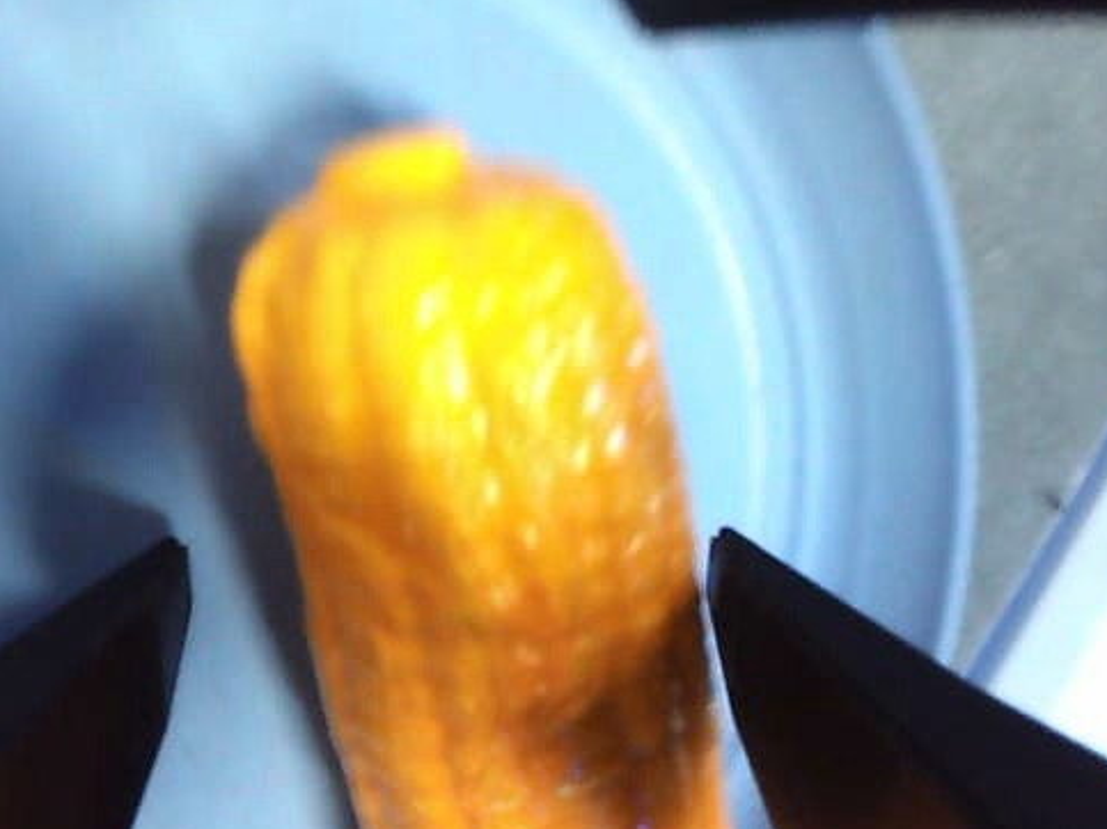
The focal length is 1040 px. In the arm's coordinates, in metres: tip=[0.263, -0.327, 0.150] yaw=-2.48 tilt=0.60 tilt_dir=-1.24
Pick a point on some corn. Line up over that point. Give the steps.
Corn: pixel (480, 495)
Going straight down, the gripper lands at: (461, 562)
Gap right in the image ≈ -0.002 m
Gap up in the image ≈ 0.008 m
Image right, in the arm's axes = (cos(yaw), sin(yaw)) = (cos(-2.48), sin(-2.48)) = (-0.789, -0.614)
Image up, in the arm's axes = (-sin(yaw), cos(yaw)) = (0.614, -0.789)
Move = gap right · image right + gap up · image up = -0.002 · (-0.789, -0.614) + 0.008 · (0.614, -0.789) = (0.006, -0.005) m
Goal = tip + move = (0.263, -0.327) + (0.006, -0.005) = (0.269, -0.332) m
Length of the move = √(0.006² + (-0.005)²) = 0.008 m
Lined up to begin with (within 0.02 m)? 0.008 < 0.02, so yes
